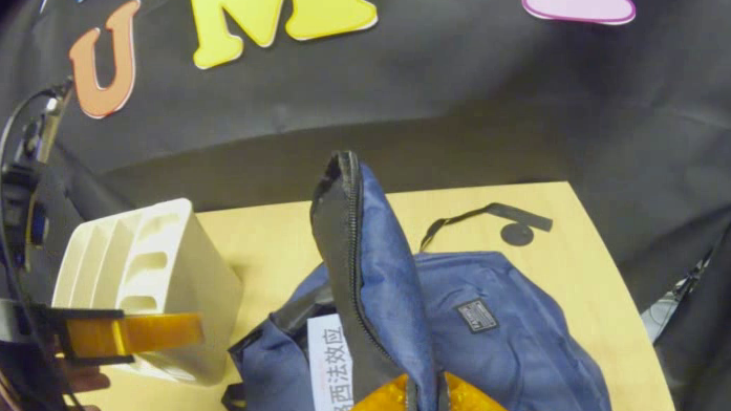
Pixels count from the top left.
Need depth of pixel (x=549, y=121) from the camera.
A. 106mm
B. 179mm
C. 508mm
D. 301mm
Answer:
C. 508mm
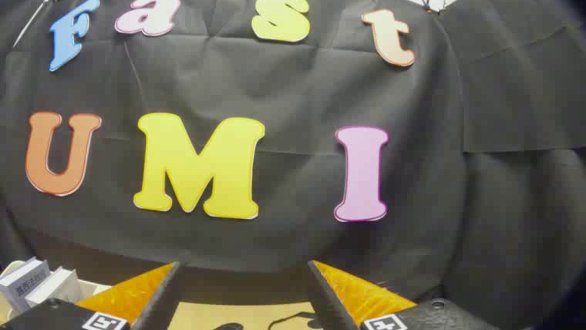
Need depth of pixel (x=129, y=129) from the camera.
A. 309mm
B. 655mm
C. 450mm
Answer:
B. 655mm
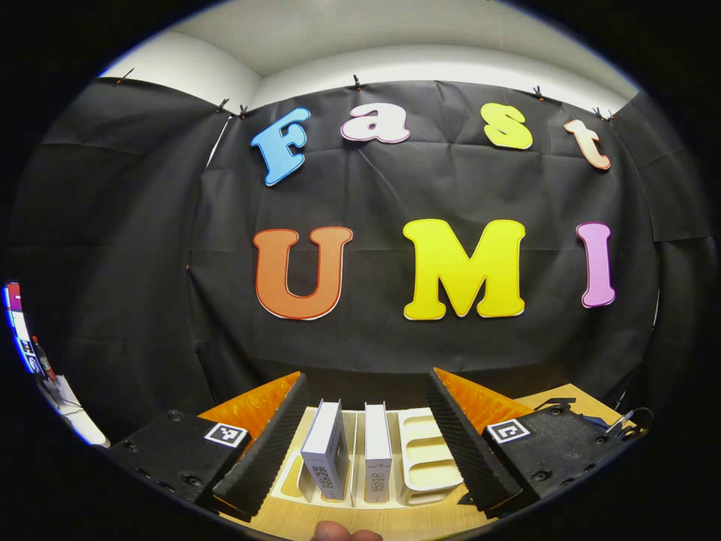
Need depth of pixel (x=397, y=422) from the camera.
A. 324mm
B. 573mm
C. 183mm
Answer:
A. 324mm
